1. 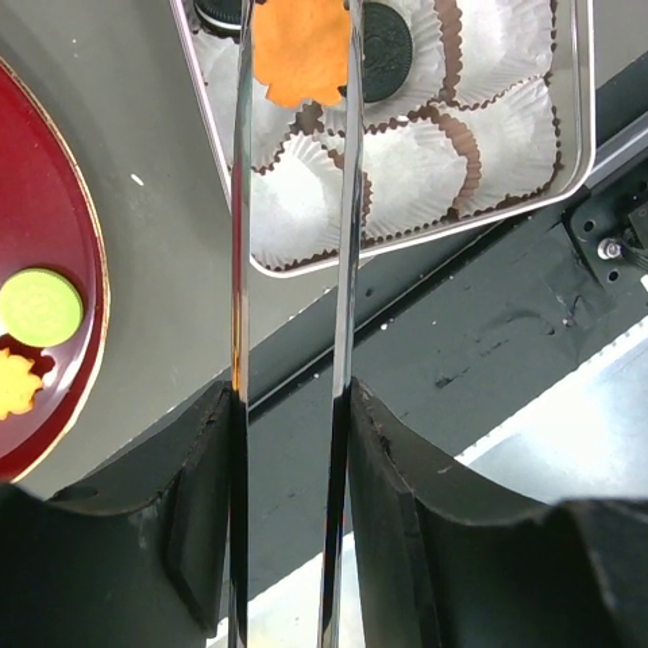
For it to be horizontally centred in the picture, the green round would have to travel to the right.
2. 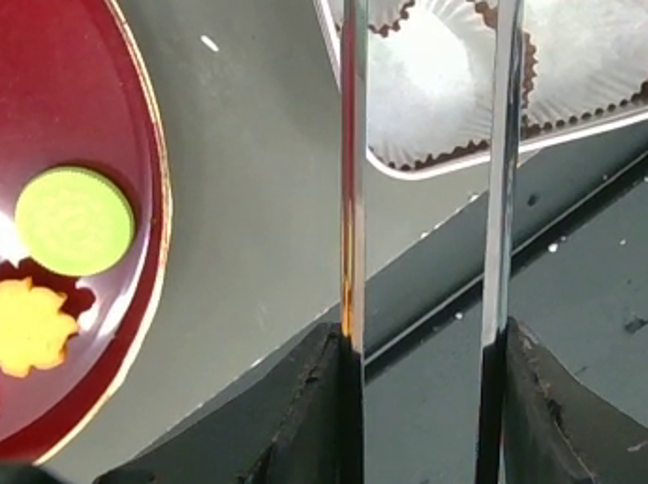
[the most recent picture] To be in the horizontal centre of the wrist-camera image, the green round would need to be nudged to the right.
